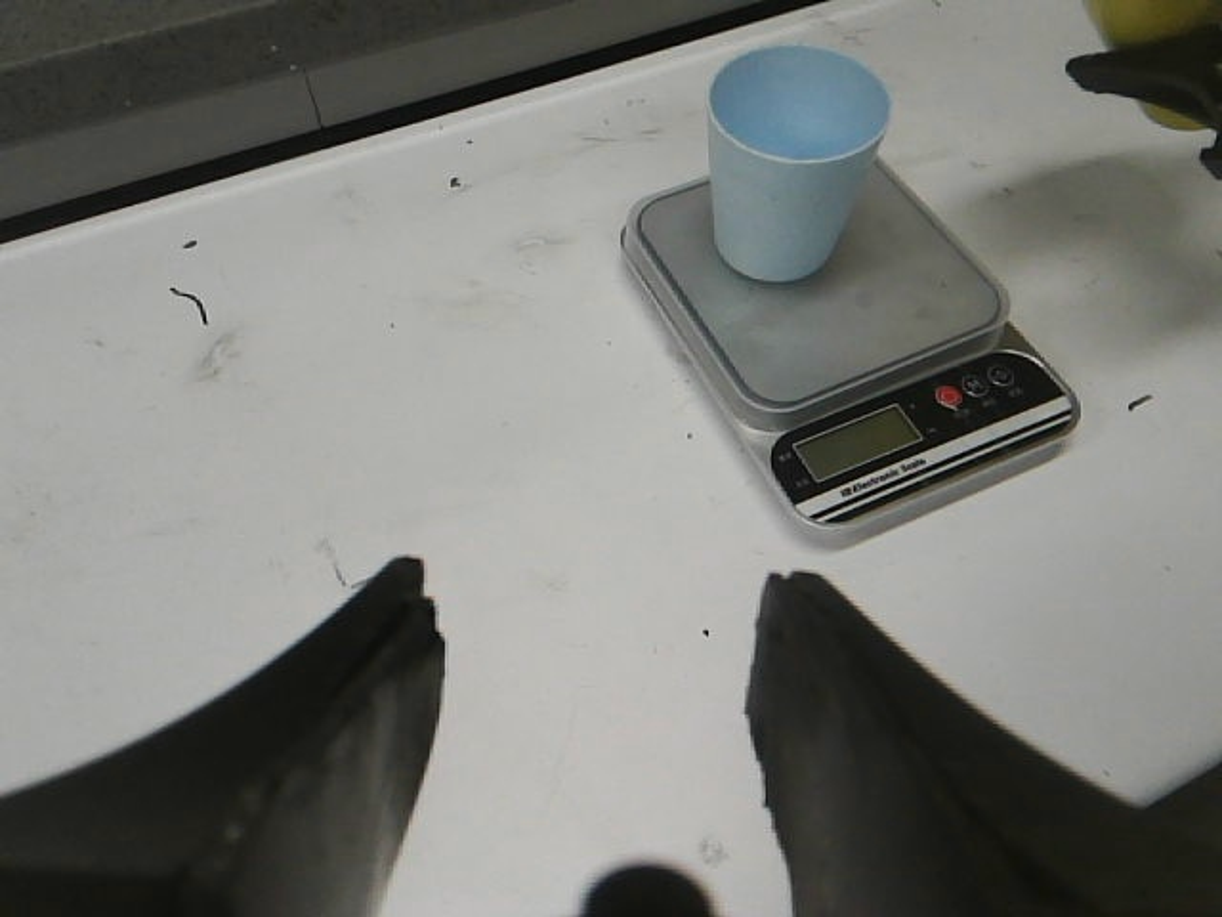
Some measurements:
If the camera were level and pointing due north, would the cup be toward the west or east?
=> east
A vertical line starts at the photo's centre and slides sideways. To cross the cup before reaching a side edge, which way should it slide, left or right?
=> right
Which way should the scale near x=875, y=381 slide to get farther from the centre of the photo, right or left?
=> right
